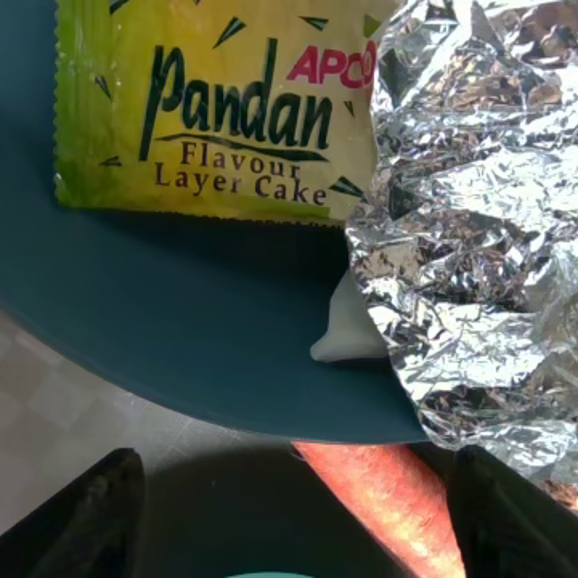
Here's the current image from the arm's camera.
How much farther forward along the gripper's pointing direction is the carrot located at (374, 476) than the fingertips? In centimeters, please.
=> Roughly 2.7 centimeters ahead of the tips.
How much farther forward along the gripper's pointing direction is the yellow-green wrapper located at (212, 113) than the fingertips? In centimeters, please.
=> Roughly 4.9 centimeters ahead of the tips.
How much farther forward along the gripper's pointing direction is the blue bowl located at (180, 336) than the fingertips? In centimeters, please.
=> Roughly 1.9 centimeters ahead of the tips.
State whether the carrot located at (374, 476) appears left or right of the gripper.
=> Right, no doubt.
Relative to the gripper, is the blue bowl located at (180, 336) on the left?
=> Yes.
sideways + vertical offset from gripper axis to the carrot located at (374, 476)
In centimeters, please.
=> In the gripper's own frame, pointing the fingers straight at the carrot located at (374, 476) calls for a shift of 2.0 centimeters to the right and 2.8 centimeters down.
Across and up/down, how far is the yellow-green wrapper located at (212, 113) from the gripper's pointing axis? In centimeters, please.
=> The gripper should go 1.8 centimeters to the left and 5.7 centimeters up.
